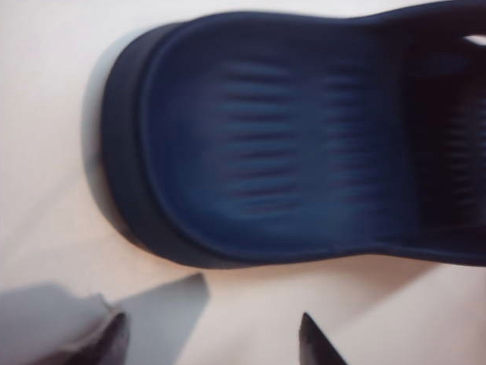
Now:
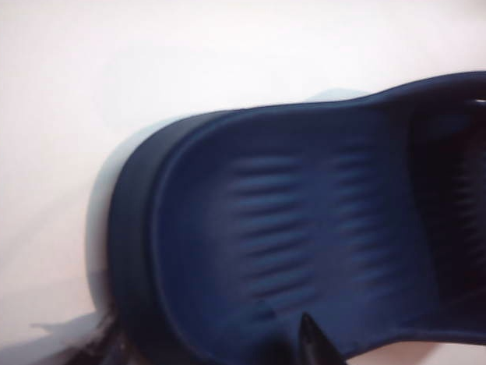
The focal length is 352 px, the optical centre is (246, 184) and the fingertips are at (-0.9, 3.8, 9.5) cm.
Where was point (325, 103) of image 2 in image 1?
[317, 18]
